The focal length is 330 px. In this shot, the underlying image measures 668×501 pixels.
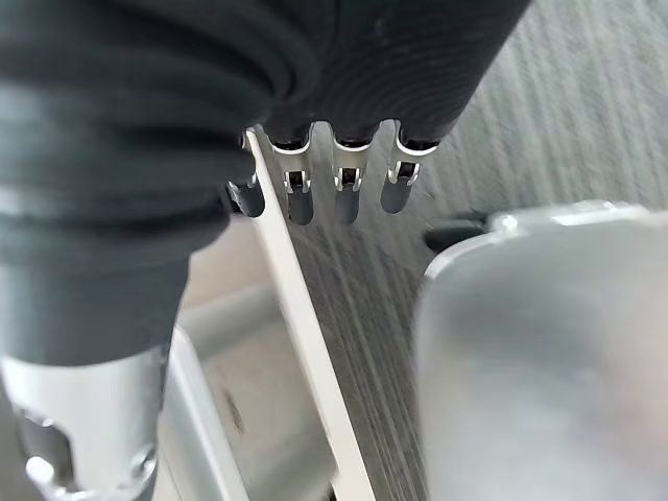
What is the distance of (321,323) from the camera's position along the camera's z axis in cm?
78.3

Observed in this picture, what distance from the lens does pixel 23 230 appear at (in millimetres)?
48

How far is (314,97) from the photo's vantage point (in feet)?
0.247

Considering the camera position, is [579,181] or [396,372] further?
[396,372]

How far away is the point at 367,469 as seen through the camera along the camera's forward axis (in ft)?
2.610

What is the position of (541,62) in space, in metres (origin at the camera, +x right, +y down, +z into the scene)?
(0.344, -0.316, 0.505)

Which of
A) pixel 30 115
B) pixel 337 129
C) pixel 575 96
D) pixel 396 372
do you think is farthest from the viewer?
pixel 396 372

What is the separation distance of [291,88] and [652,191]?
2.133 ft

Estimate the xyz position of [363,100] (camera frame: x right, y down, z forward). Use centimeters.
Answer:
(1.1, -4.1, 8.1)

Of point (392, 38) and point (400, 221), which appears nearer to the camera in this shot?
point (392, 38)

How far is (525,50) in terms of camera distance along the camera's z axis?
0.509 m

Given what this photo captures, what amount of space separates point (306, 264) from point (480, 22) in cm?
70.6

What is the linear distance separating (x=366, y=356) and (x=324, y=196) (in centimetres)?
36.9

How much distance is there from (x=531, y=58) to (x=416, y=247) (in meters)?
0.343

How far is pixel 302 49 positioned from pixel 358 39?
12 mm

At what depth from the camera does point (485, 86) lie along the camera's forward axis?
540 mm

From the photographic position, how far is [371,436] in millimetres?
792

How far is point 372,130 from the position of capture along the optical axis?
11.5 cm

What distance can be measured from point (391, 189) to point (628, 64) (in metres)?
0.568

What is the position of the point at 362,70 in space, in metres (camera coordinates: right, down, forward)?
(0.010, -0.042, 0.070)

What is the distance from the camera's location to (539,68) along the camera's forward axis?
19.96 inches

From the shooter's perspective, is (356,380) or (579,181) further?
(356,380)

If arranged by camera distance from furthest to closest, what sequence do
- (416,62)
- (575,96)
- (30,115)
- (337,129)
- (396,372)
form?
1. (396,372)
2. (575,96)
3. (337,129)
4. (416,62)
5. (30,115)
